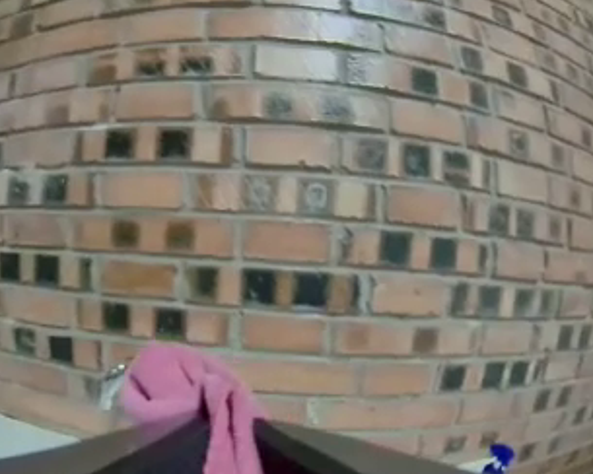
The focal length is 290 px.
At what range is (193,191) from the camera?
363 mm

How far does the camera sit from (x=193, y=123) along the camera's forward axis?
36.2 cm

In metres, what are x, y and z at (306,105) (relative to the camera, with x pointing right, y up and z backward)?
(0.017, 0.175, -0.385)

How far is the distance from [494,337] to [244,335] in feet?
1.339

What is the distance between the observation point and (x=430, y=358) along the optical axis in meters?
0.424

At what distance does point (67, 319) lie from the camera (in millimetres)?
337

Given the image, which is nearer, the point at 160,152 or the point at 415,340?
the point at 160,152

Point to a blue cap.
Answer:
[500, 459]

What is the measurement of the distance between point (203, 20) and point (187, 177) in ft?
0.781

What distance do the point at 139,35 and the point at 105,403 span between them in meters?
0.567

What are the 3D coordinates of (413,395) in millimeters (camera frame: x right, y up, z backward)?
(192, -242, -422)

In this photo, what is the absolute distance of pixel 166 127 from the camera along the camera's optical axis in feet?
1.167

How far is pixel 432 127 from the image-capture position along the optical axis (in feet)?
1.362

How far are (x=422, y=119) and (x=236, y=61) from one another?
10.70 inches

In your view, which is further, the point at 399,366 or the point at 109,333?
the point at 399,366

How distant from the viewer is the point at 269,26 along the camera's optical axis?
377mm

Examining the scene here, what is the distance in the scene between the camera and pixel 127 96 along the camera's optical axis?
1.138 feet
